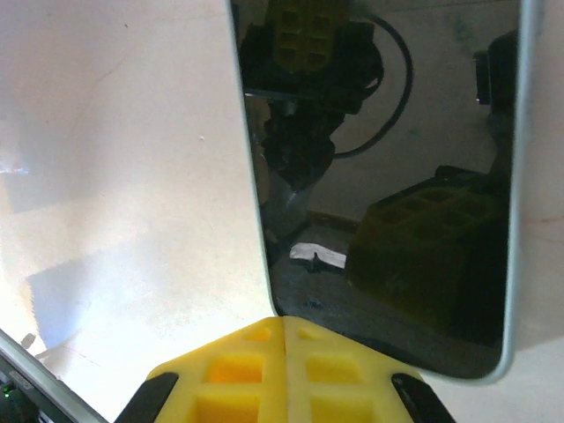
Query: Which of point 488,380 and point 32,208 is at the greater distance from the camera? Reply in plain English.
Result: It's point 32,208.
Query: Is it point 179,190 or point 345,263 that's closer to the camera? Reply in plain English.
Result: point 345,263
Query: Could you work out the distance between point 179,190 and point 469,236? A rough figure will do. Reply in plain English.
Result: My estimate is 11 centimetres.
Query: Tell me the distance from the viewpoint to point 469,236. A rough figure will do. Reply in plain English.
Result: About 9 centimetres from the camera.
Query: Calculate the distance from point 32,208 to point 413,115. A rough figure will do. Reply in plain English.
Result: 26 centimetres or so.
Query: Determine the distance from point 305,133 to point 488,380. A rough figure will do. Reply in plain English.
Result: Straight line: 9 centimetres.
